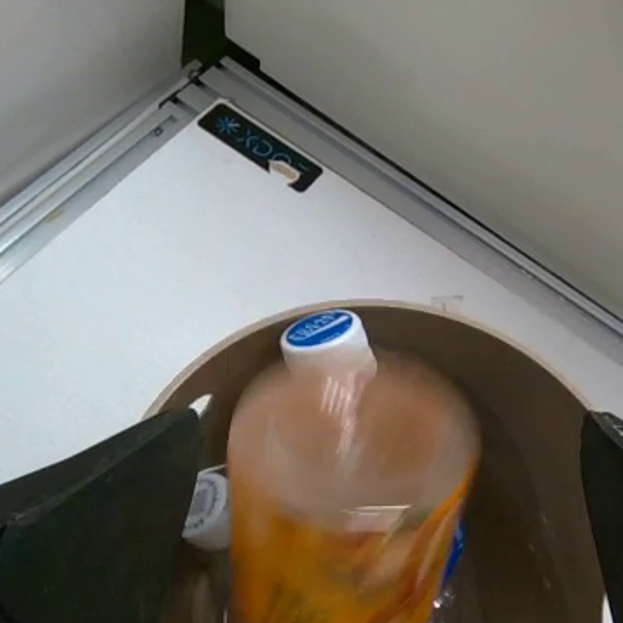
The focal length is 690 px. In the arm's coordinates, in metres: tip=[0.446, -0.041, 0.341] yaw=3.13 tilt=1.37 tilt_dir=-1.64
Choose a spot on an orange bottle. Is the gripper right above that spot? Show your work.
Orange bottle: pixel (351, 451)
Going straight down, the gripper lands at: (318, 523)
Gap right in the picture: about 0.011 m
Gap up in the picture: about 0.026 m
Picture right, in the arm's axes = (cos(yaw), sin(yaw)) = (cos(3.13), sin(3.13)) = (-1.000, 0.012)
Picture up, in the arm's axes = (-sin(yaw), cos(yaw)) = (-0.012, -1.000)
Move = gap right * picture right + gap up * picture up = 0.011 * (-1.000, 0.012) + 0.026 * (-0.012, -1.000) = (-0.011, -0.026) m
Target = tip + move = (0.446, -0.041) + (-0.011, -0.026) = (0.435, -0.067) m
Distance to move = sqrt((-0.011)^2 + (-0.026)^2) = 0.028 m
Lined up (within 0.02 m)? 0.028 >= 0.02, so no
